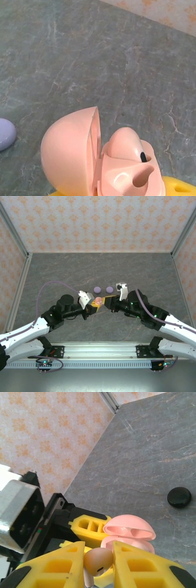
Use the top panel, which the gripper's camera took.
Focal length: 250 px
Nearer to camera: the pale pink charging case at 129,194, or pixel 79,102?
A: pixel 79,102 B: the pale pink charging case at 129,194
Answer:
B: the pale pink charging case at 129,194
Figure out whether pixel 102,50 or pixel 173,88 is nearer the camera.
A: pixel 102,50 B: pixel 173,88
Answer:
B: pixel 173,88
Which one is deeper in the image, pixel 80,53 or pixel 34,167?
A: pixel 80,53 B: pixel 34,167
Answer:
A: pixel 80,53
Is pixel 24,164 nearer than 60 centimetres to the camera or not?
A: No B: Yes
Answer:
B: Yes
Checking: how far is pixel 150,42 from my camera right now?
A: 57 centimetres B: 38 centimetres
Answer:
A: 57 centimetres
